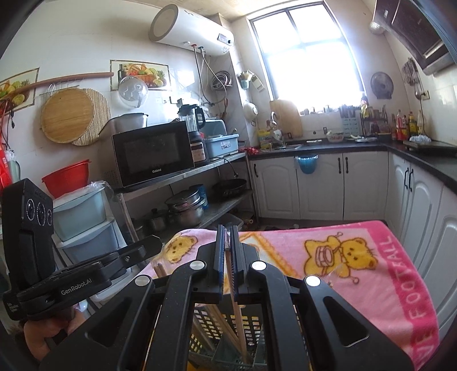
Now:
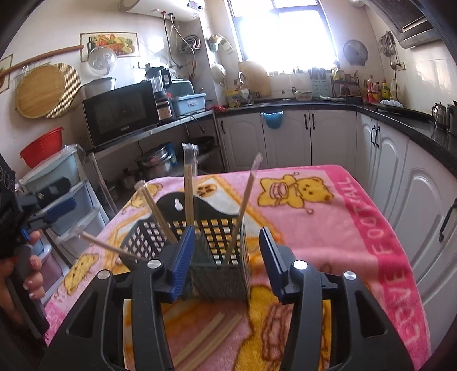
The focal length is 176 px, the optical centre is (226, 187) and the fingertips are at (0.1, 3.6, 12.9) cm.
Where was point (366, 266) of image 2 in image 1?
[403, 333]
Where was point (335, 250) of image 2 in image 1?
[378, 321]
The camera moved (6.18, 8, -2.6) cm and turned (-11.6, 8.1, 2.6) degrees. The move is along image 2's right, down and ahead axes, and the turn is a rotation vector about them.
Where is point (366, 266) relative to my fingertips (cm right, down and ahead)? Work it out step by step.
In image 1: (403, 333)
Lens distortion: too large to triangulate
Depth by eye ≈ 19.9 cm
Right of the camera ≈ 23.3 cm
Down from the camera ≈ 13.0 cm
Offset = (right, down, depth) - fingertips = (23.3, 13.0, 19.9) - (0.1, 3.6, 12.9) = (23.2, 9.4, 7.0) cm
Would the fingertips close on that exact spot? no
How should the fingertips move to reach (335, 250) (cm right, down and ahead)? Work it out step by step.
In image 1: (378, 321)
Lens distortion: too large to triangulate
Depth by eye ≈ 25.6 cm
Right of the camera ≈ 19.5 cm
Down from the camera ≈ 11.2 cm
Offset = (right, down, depth) - fingertips = (19.5, 11.2, 25.6) - (0.1, 3.6, 12.9) = (19.4, 7.6, 12.7) cm
Would the fingertips close on that exact spot? no
